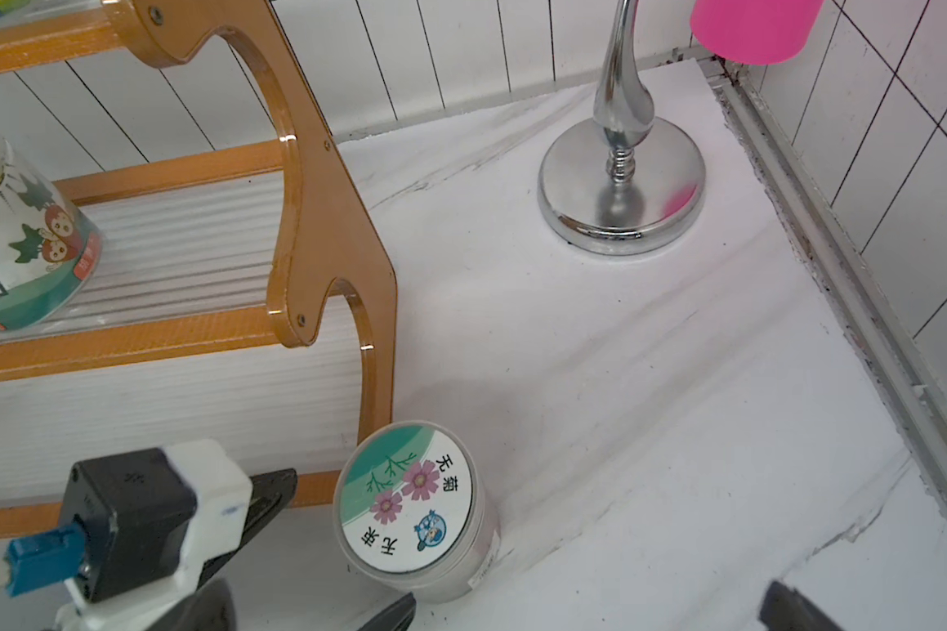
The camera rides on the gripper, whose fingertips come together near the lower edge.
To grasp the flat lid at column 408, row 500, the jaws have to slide left.
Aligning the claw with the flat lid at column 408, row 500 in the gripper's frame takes 4.8 cm to the left and 13.5 cm down.
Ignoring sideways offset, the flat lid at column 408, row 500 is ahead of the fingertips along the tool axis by 16.4 cm.
